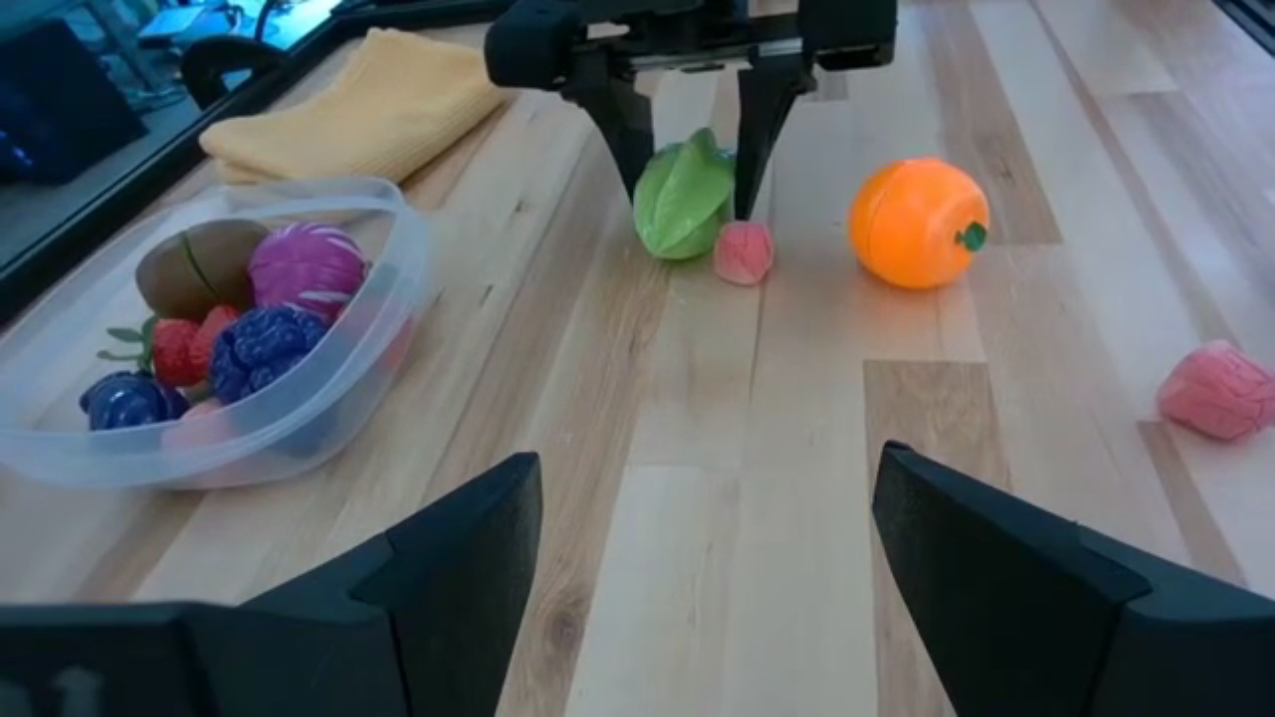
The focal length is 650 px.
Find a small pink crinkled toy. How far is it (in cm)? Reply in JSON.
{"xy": [742, 253], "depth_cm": 30.1}
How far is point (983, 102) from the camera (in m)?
0.394
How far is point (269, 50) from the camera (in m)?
0.605
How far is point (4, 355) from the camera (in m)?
0.370
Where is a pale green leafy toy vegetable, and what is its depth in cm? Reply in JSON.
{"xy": [682, 198], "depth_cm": 31.1}
